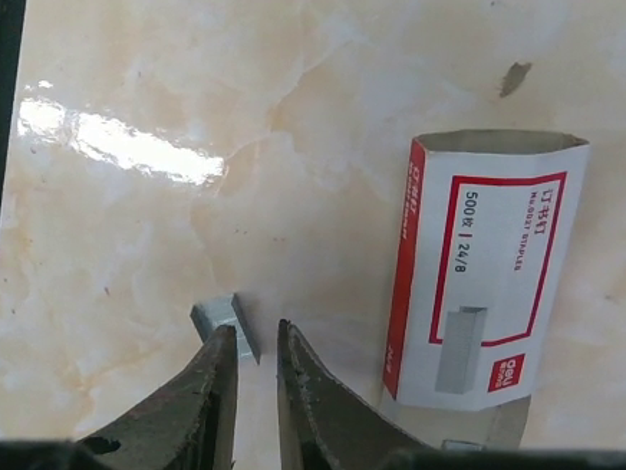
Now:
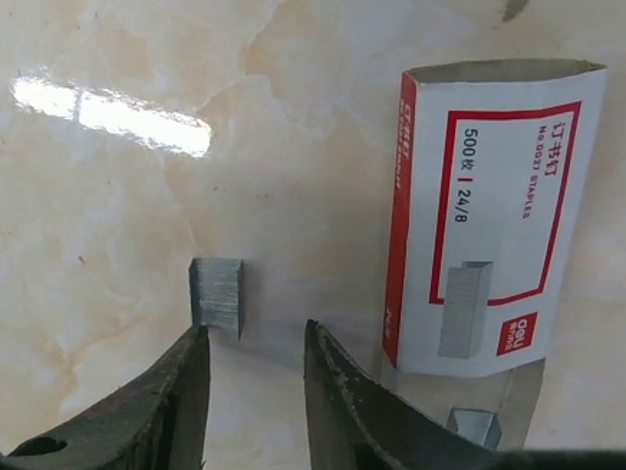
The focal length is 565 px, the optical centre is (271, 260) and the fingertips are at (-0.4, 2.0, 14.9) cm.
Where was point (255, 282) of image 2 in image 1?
[269, 317]
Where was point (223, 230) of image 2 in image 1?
[241, 269]
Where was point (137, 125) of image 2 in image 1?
[169, 171]
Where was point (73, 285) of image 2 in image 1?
[97, 314]
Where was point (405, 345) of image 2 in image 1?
[405, 380]
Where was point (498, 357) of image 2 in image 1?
[489, 393]
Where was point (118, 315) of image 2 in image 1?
[137, 343]
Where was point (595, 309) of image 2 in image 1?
[576, 353]
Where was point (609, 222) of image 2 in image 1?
[590, 275]
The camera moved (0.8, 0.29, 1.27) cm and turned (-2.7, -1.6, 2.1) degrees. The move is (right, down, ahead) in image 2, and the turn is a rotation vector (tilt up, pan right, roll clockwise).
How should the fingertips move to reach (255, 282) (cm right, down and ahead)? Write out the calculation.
In image 1: (269, 317)
Lens distortion: small
With the camera's turn undone = (269, 317) rotated by (2.7, 1.6, -2.1) degrees = (286, 290)
Shift in x = 286 - 255 = 31 px
Pixels from centre = 286 - 271 = 15 px
Depth = (focal length * move right - pixels from centre * move ahead) / shift = (565 * 0.8 - 15 * 1.27) / 31 = (452 - 19.05) / 31 = 432.95 / 31 = 14.0 cm
Right of the camera = (x - centre x) * depth / focal length = (255 - 271) * 14.0 / 565 = -0.4 cm
Down from the camera = (y - centre y) * depth / focal length = (282 - 260) * 14.0 / 565 = 0.5 cm
Offset = (right, down, depth) - fingertips = (-0.4, 0.5, 14.0) - (-0.4, 2.0, 14.9) = (0.0, -1.5, -0.9) cm
Is that point where the fingertips would close? maybe
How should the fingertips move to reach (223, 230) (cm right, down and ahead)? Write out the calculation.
In image 1: (241, 269)
Lens distortion: small
With the camera's turn undone = (241, 269) rotated by (2.7, 1.6, -2.1) degrees = (257, 243)
Shift in x = 257 - 223 = 34 px
Pixels from centre = 257 - 271 = -14 px
Depth = (focal length * move right - pixels from centre * move ahead) / shift = (565 * 0.8 - (-14) * 1.27) / 34 = (452 - (-17.78)) / 34 = 469.78 / 34 = 13.8 cm
Right of the camera = (x - centre x) * depth / focal length = (223 - 271) * 13.8 / 565 = -1.2 cm
Down from the camera = (y - centre y) * depth / focal length = (230 - 260) * 13.8 / 565 = -0.7 cm
Offset = (right, down, depth) - fingertips = (-1.2, -0.7, 13.8) - (-0.4, 2.0, 14.9) = (-0.8, -2.7, -1.1) cm
Is that point where the fingertips would close? no
